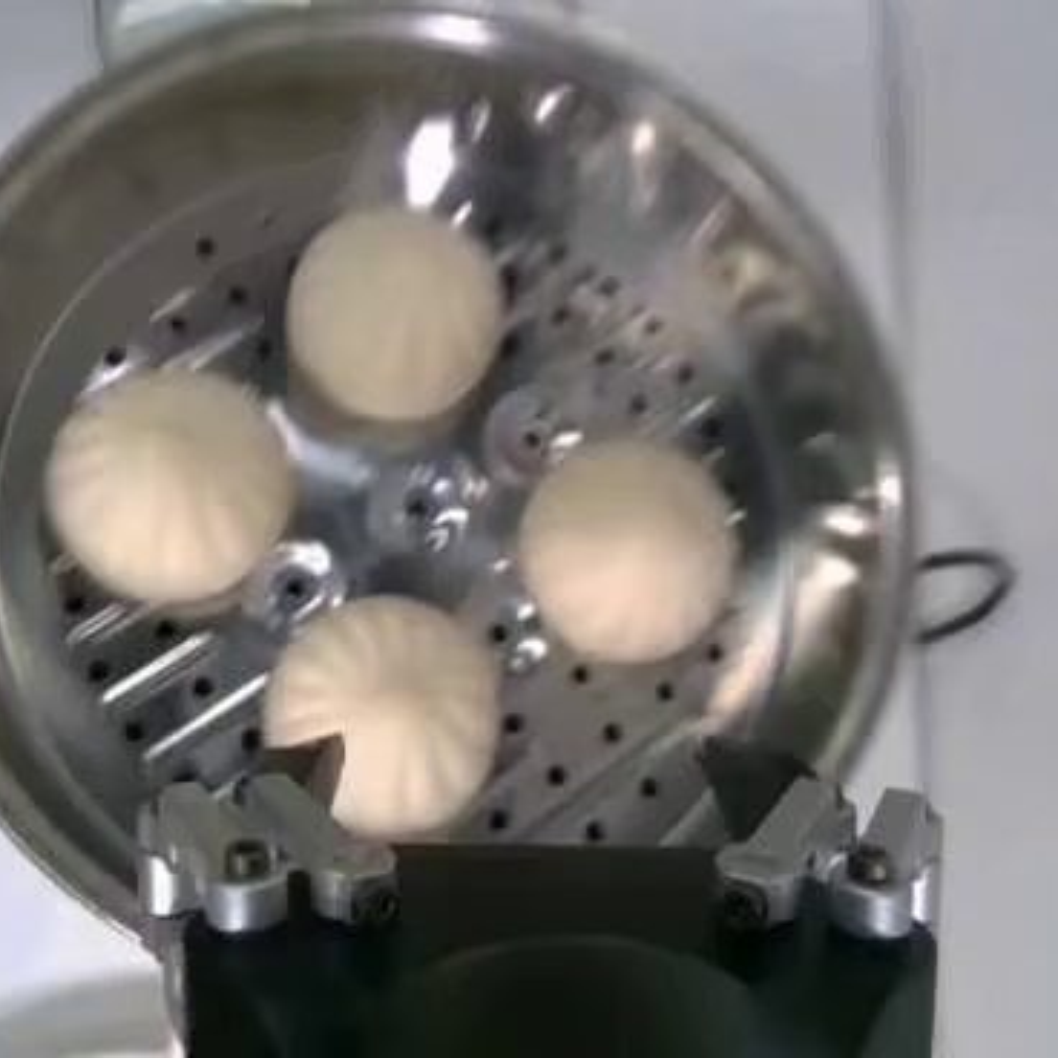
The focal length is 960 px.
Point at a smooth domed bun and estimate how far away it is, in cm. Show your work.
Position in the image: (386, 674)
Opposite edges: (306, 628), (472, 794)
Apparent size = sqrt((472 - 306)**2 + (794 - 628)**2) = 235 px
Physical size ~ 7.2 cm
Distance = focal length * physical size / apparent size = 960 * 7.2 / 235 = 29.4 cm
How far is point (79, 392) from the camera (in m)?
0.33
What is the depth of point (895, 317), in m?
0.57
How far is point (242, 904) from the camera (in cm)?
14.1
